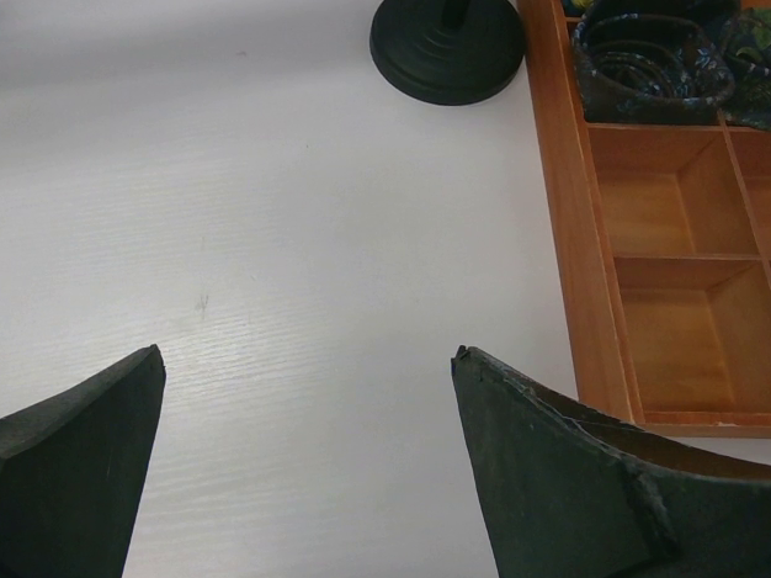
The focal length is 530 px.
Prompt: Looking at the image, how far left or right of the fingertips is the wooden compartment tray at (x=695, y=208) (inches)?
Response: 9.5 in right.

Prompt: how far do I still have to push forward to be even with the wooden compartment tray at (x=695, y=208)
(Unit: inches)
Response: Around 6.8 in.

